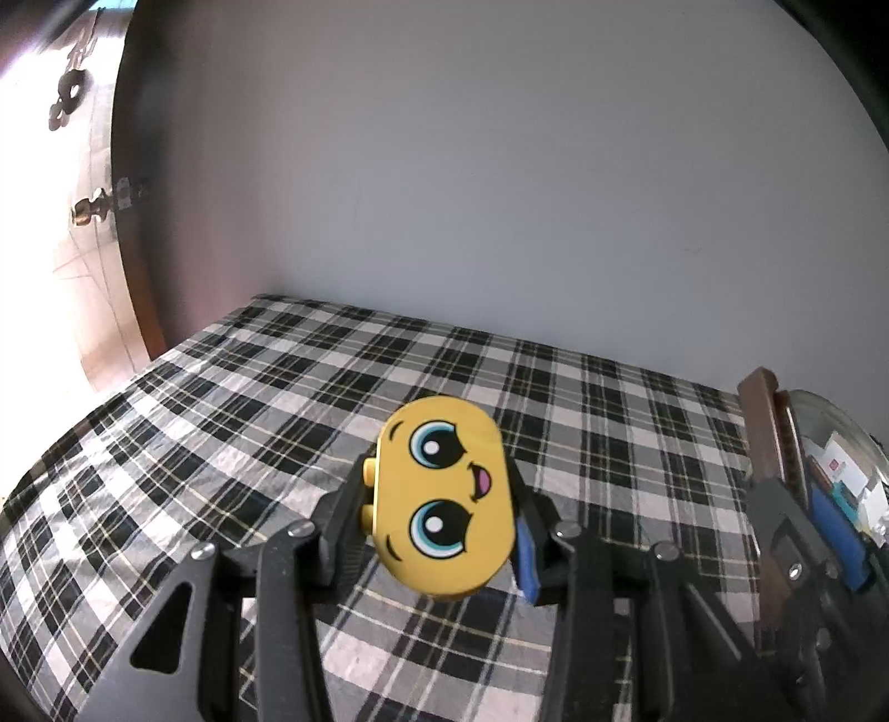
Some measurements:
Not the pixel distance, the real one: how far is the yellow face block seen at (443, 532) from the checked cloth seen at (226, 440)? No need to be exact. around 20 centimetres
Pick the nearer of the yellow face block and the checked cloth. the yellow face block
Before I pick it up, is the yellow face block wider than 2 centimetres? yep
